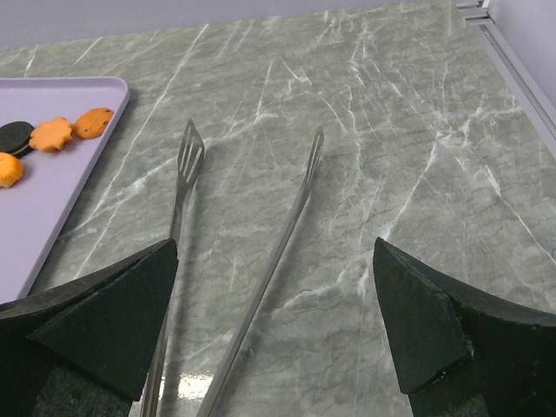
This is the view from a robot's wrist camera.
Need the closer of the spot at (115, 278) and the spot at (17, 79) to the camera. -> The spot at (115, 278).
Is the spot at (363, 347) less than 10 centimetres from the camera? Return a boolean. -> False
What is the depth value of the spot at (114, 383) in cm? A rough figure will do. Spell it out. -> Ten centimetres.
Give me the depth of the spot at (349, 356). In cm, please. A rough figure will do. Spell it out. -> Twenty-two centimetres.
Along the viewing direction, how far away is the spot at (111, 57) in cm? A rough figure will do. Spell it out. -> Forty-four centimetres.
